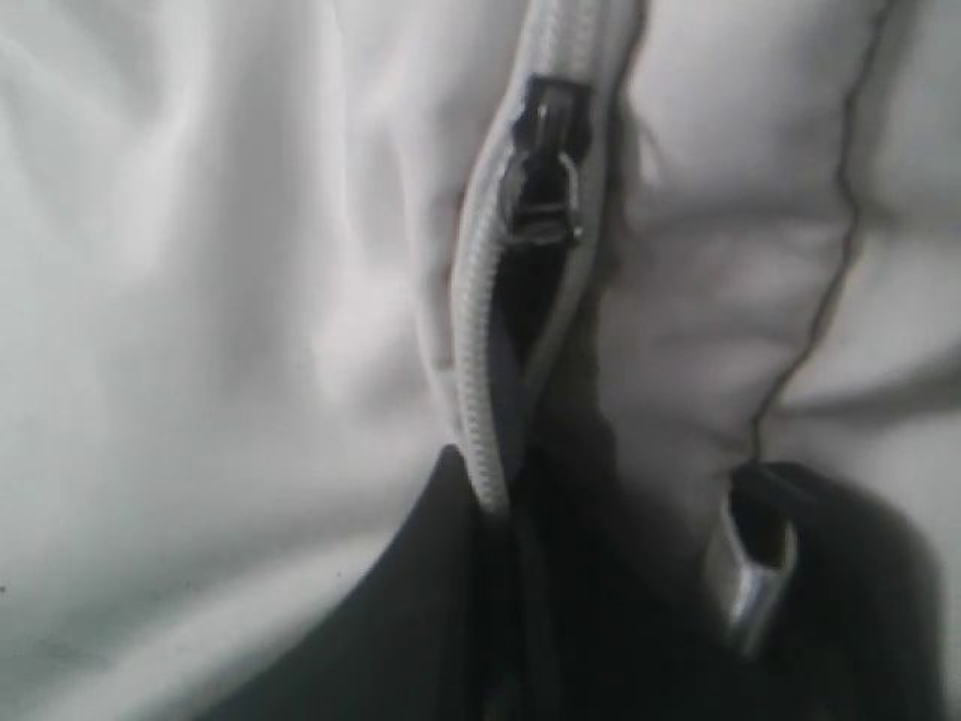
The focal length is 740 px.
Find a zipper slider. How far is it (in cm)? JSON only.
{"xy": [551, 128], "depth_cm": 9.9}
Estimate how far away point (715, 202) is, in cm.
9.9
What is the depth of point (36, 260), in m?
0.174
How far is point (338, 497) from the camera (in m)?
0.146
